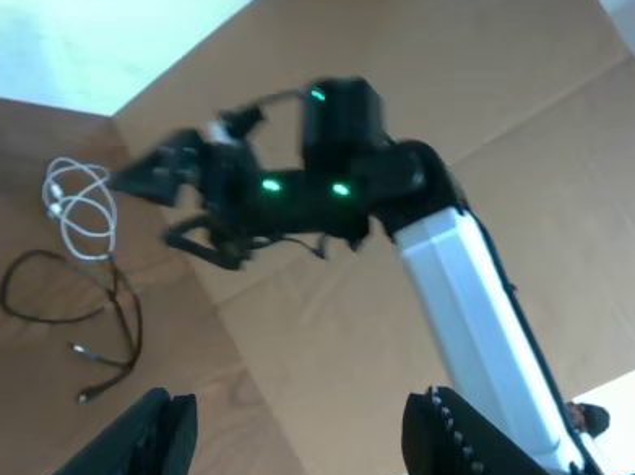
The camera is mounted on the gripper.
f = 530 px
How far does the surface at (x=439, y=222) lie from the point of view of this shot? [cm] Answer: 36.2
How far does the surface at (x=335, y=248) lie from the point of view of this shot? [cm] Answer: 88.5
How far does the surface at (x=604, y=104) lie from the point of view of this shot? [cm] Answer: 75.1
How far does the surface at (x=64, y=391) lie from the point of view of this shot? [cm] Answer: 59.4
